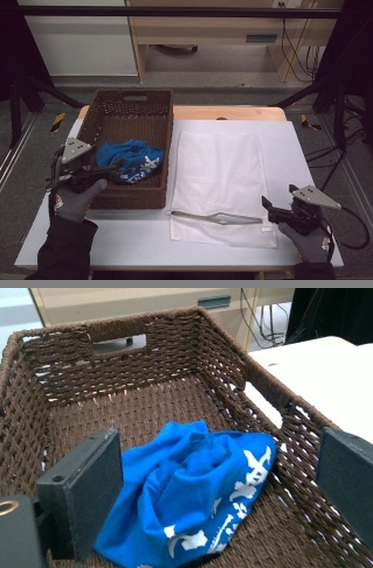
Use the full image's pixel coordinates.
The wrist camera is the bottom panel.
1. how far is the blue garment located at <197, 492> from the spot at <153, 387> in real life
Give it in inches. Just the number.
10.4
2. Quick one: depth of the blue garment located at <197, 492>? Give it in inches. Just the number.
7.8
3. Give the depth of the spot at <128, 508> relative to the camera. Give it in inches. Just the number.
8.7
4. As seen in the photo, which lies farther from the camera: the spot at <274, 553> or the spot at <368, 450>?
spot at <274, 553>
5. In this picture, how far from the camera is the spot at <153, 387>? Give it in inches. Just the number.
16.8
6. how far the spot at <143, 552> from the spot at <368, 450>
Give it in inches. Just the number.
7.5
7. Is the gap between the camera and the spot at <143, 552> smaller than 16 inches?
Yes.
